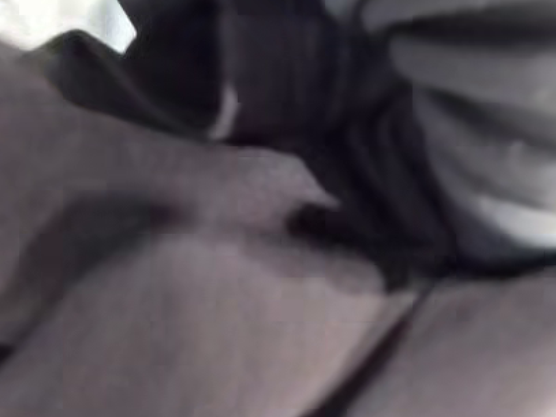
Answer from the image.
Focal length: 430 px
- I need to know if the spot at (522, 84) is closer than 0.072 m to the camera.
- Yes.
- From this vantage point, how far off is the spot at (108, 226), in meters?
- About 0.065 m.
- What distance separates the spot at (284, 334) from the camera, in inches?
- About 2.3 in.
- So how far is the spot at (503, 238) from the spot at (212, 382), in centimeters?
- About 4.5 cm.
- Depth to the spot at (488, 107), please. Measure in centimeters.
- About 5.0 cm.
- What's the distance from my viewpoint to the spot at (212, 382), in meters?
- About 0.054 m.
